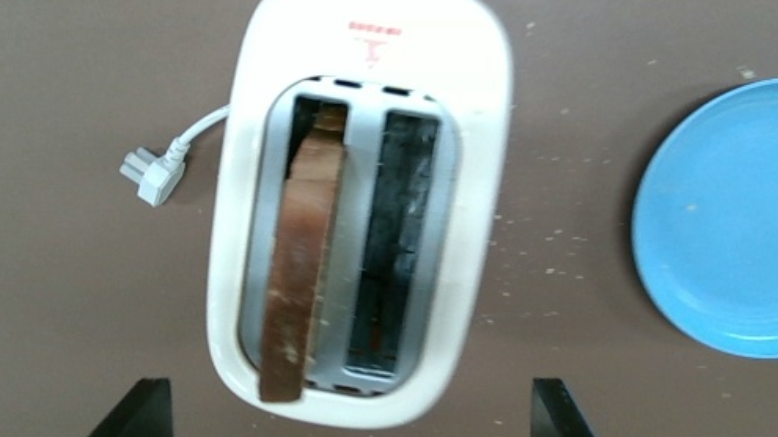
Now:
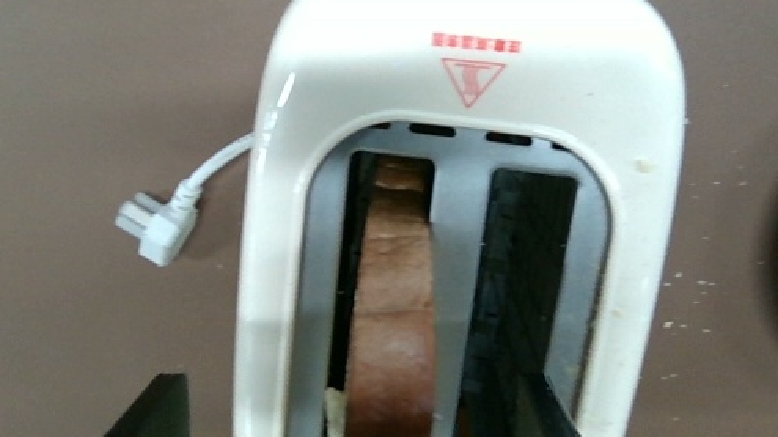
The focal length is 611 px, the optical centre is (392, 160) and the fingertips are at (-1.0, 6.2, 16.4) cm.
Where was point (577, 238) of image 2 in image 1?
[438, 159]
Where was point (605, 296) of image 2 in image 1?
[455, 196]
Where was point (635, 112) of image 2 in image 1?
[474, 77]
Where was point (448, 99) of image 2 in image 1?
[358, 64]
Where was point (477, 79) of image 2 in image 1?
[375, 51]
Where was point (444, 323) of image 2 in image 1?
[348, 209]
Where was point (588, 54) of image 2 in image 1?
[445, 39]
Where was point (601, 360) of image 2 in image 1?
[452, 240]
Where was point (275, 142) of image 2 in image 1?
[246, 88]
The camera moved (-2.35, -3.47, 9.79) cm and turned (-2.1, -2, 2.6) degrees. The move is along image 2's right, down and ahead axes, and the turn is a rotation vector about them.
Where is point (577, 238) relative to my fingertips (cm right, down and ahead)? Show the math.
In image 1: (438, 159)
Lens distortion: small
Without the rotation = (438, 159) rotated by (2.1, 2, -2.6) degrees = (459, 134)
Shift in x = 459 − 577 = -118 px
Pixels from centre = 459 − 392 = 67 px
Depth = (focal length × move right − pixels from centre × move ahead) / shift = (611 × (-2.35) − 67 × 9.79) / (-118) = (-1435.85 − 655.93) / (-118) = -2091.78 / (-118) = 17.7 cm
Right of the camera = (x − centre x) × depth / focal length = (577 − 392) × 17.7 / 611 = 5.4 cm
Down from the camera = (y − centre y) × depth / focal length = (238 − 160) × 17.7 / 611 = 2.3 cm
Offset = (right, down, depth) − fingertips = (5.4, 2.3, 17.7) − (-1.0, 6.2, 16.4) = (6.4, -3.9, 1.3) cm
Would closing now pinch that exact spot? no
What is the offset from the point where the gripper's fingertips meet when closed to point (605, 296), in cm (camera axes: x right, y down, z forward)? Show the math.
In image 1: (455, 196)
Lens distortion: small
Without the rotation = (455, 196) rotated by (2.1, 2, -2.6) degrees = (478, 170)
Shift in x = 478 − 605 = -127 px
Pixels from centre = 478 − 392 = 86 px
Depth = (focal length × move right − pixels from centre × move ahead) / shift = (611 × (-2.35) − 86 × 9.79) / (-127) = (-1435.85 − 841.94) / (-127) = -2277.79 / (-127) = 17.9 cm
Right of the camera = (x − centre x) × depth / focal length = (605 − 392) × 17.9 / 611 = 6.2 cm
Down from the camera = (y − centre y) × depth / focal length = (296 − 160) × 17.9 / 611 = 4.0 cm
Offset = (right, down, depth) − fingertips = (6.2, 4.0, 17.9) − (-1.0, 6.2, 16.4) = (7.2, -2.2, 1.5) cm
Would closing now pinch that exact spot? no
